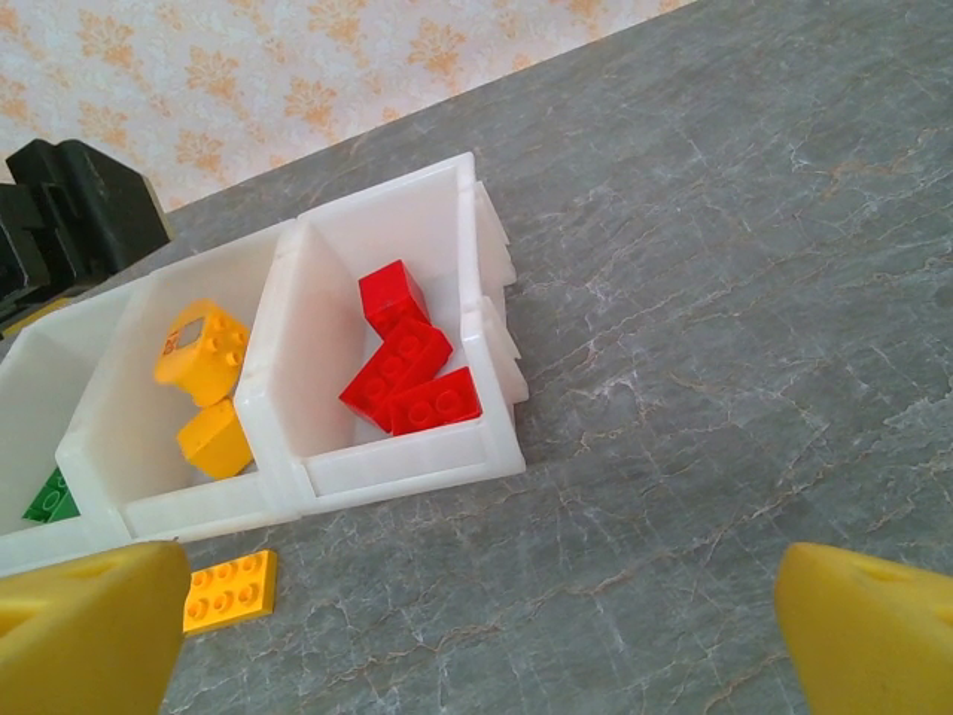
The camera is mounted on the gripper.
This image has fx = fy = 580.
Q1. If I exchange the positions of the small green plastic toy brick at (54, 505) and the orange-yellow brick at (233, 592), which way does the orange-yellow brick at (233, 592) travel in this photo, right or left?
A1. left

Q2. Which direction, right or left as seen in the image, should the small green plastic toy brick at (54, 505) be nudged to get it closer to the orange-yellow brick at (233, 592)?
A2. right

